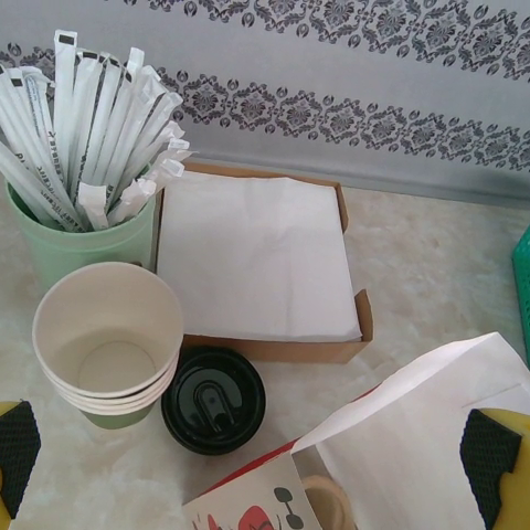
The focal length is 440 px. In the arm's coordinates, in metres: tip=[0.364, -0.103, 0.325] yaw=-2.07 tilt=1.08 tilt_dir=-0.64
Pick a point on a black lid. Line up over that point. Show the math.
Black lid: at (213, 405)
Spot straight below the gripper: (150, 527)
Gap right in the picture ≈ 0.041 m
Gap up in the picture ≈ 0.094 m
Picture right, in the arm's axes = (cos(yaw), sin(yaw)) = (cos(-2.07), sin(-2.07)) = (-0.479, -0.878)
Picture up, in the arm's axes = (-sin(yaw), cos(yaw)) = (0.878, -0.479)
Move = gap right × picture right + gap up × picture up = 0.041 × (-0.479, -0.878) + 0.094 × (0.878, -0.479) = (0.063, -0.081) m
New position = tip + move = (0.364, -0.103) + (0.063, -0.081) = (0.427, -0.184) m
Length of the move = √(0.063² + (-0.081)²) = 0.103 m
Lined up before the move (within 0.02 m)? 0.103 ≥ 0.02, so no
